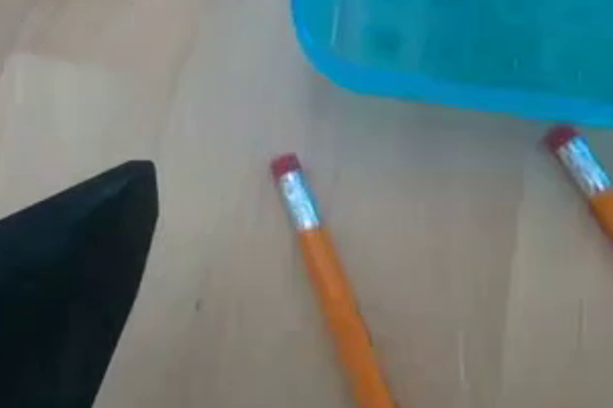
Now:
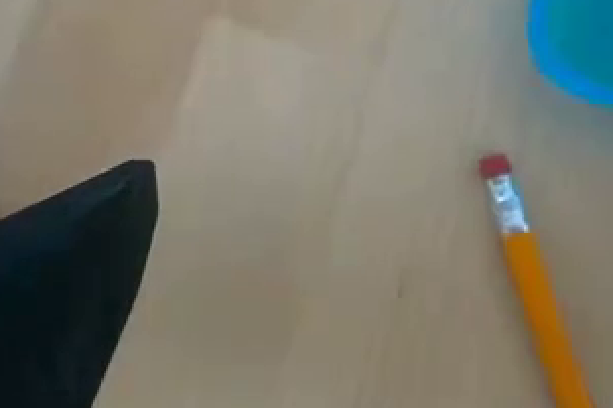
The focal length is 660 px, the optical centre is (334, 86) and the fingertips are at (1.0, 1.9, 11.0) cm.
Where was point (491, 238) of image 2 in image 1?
[289, 237]
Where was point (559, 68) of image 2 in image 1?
[330, 62]
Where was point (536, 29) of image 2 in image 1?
[304, 24]
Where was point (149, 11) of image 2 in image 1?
out of view
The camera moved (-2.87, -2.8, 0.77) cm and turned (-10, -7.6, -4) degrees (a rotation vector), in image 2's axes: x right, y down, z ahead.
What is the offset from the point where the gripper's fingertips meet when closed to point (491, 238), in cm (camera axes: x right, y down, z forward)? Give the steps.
In image 1: (289, 237)
Lens distortion: small
Corrected for the turn = (289, 237) rotated by (10, 7.6, 4) degrees = (371, 119)
Parallax in x = 371 − 491 = -120 px
Pixels from centre = 371 − 334 = 37 px
Depth = (focal length × move right − pixels from centre × move ahead) / parallax = (660 × (-2.87) − 37 × 0.77) / (-120) = (-1894.2 − 28.49) / (-120) = -1922.69 / (-120) = 16.0 cm
Right of the camera = (x − centre x) × depth / focal length = (491 − 334) × 16.0 / 660 = 3.8 cm
Down from the camera = (y − centre y) × depth / focal length = (238 − 86) × 16.0 / 660 = 3.7 cm
From the fingertips = (right, down, depth) − fingertips = (3.8, 3.7, 16.0) − (1.0, 1.9, 11.0) = (2.8, 1.8, 5.0) cm
Would closing now pinch that exact spot? no
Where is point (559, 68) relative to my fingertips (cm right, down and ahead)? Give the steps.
In image 1: (330, 62)
Lens distortion: small
Corrected for the turn = (330, 62) rotated by (10, 7.6, 4) degrees = (425, -53)
Parallax in x = 425 − 559 = -134 px
Pixels from centre = 425 − 334 = 91 px
Depth = (focal length × move right − pixels from centre × move ahead) / parallax = (660 × (-2.87) − 91 × 0.77) / (-134) = (-1894.2 − 70.07) / (-134) = -1964.27 / (-134) = 14.7 cm
Right of the camera = (x − centre x) × depth / focal length = (559 − 334) × 14.7 / 660 = 5.0 cm
Down from the camera = (y − centre y) × depth / focal length = (68 − 86) × 14.7 / 660 = -0.4 cm
From the fingertips = (right, down, depth) − fingertips = (5.0, -0.4, 14.7) − (1.0, 1.9, 11.0) = (4.0, -2.3, 3.7) cm
Would closing now pinch that exact spot? no
